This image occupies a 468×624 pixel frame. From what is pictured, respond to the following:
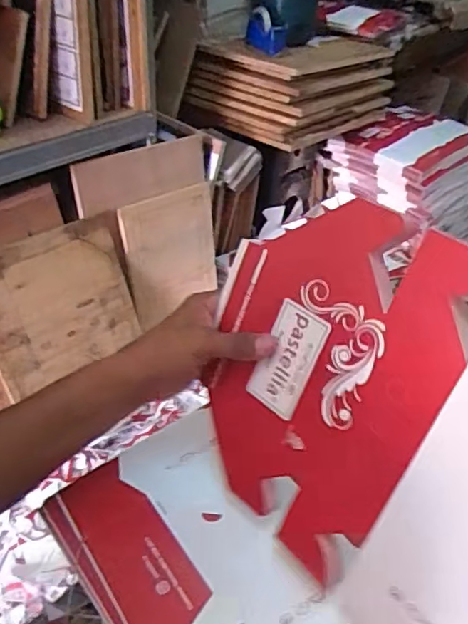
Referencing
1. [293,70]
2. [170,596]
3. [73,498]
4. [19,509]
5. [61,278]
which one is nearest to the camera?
[170,596]

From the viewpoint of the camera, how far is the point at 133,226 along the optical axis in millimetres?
1608

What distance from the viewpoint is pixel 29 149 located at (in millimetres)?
1357

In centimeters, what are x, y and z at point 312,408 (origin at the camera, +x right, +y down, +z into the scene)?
(6.0, 7.5, 43.8)

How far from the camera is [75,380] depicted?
48.2cm

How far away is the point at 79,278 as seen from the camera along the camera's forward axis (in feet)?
4.886

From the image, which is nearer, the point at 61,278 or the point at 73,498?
the point at 73,498

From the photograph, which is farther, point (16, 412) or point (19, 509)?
point (19, 509)

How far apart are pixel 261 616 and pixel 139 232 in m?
1.322

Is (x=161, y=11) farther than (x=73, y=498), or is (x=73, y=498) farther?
(x=161, y=11)

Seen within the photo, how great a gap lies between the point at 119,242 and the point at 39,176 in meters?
0.264

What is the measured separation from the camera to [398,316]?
39.0cm

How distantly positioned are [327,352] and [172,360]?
0.130 m

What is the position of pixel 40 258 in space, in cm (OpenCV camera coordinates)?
(-48.3, -13.4, 141.2)

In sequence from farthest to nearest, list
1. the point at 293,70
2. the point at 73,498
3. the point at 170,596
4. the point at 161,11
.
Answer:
the point at 161,11 > the point at 293,70 > the point at 73,498 > the point at 170,596

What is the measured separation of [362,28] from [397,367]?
6.678 feet

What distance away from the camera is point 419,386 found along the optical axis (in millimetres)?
383

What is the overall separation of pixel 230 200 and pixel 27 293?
2.372ft

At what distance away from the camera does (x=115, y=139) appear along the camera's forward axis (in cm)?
150.3

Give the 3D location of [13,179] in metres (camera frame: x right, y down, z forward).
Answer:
(-0.534, -0.321, 1.367)

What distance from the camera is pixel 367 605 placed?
0.426 metres

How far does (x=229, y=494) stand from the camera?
515 millimetres

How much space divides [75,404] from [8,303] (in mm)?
987
